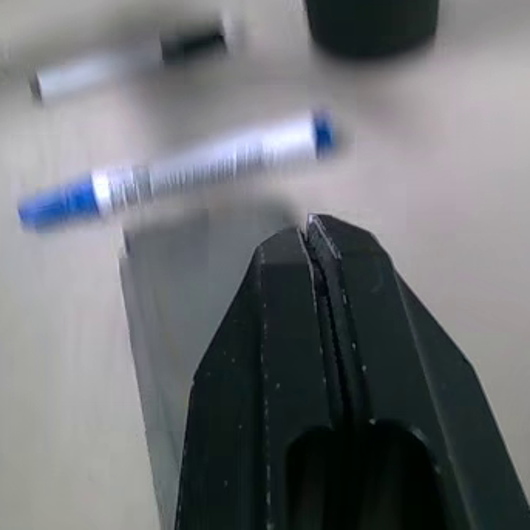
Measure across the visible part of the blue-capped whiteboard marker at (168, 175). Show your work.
Physical size ≈ 12.3 cm
Edge pixels: (21, 215), (334, 131)
Size in pixels = sqrt((334 - 21)^2 + (215 - 131)^2) = 324 px
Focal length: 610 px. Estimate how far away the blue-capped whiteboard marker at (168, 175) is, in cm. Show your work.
Distance = focal length * physical size / size in pixels = 610 * 12.3 / 324 = 23.2 cm
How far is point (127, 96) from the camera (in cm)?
28.3
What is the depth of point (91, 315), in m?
0.199
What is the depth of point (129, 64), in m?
0.301
